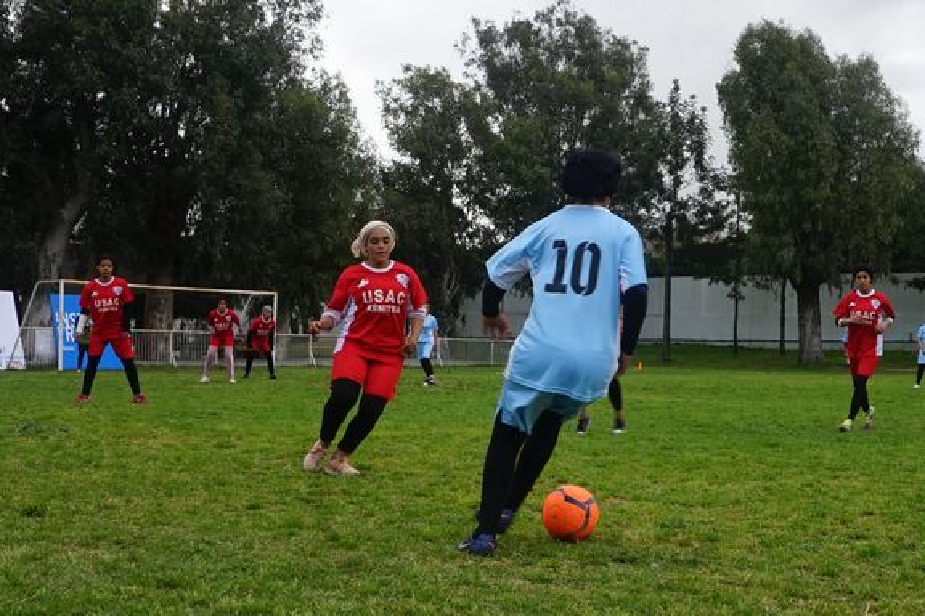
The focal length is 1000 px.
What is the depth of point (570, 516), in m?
5.316
